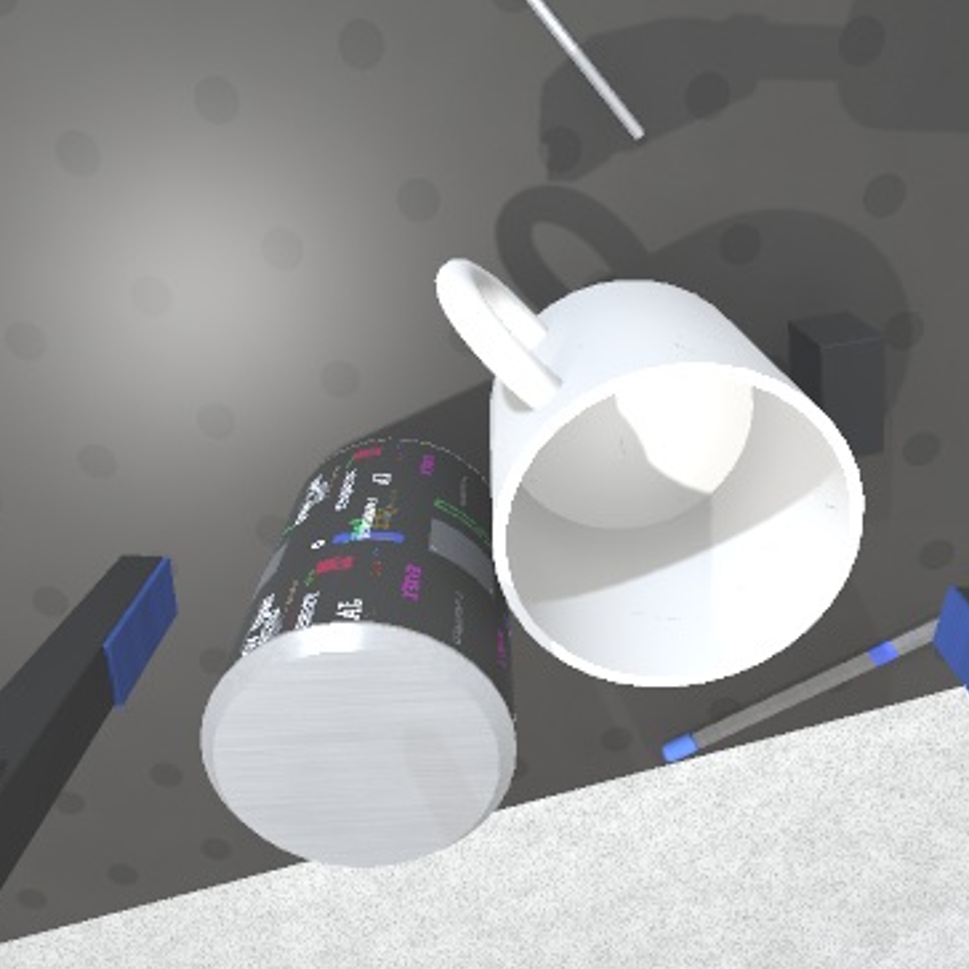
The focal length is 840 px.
Ignoring sideways offset, the mug at pixel 653,480 is ahead of the fingertips along the gripper's axis by fifteen centimetres.
The forward offset of the driver bit at pixel 544,14 from the gripper's fingertips along the tool axis is sixteen centimetres.
The left-right offset of the mug at pixel 653,480 with respect to the end effector is four centimetres right.
The displacement from the fingertips to the pencil at pixel 802,690 in the end-effector frame is eleven centimetres right, fifteen centimetres down and fifteen centimetres forward.
The gripper-frame move from the fingertips to the can at pixel 371,666 is four centimetres left, five centimetres down and five centimetres forward.
The gap between the jaw tips and the block at pixel 842,376 is about sixteen centimetres.
With respect to the gripper tips, the lateral displacement of pixel 616,515 is three centimetres right.
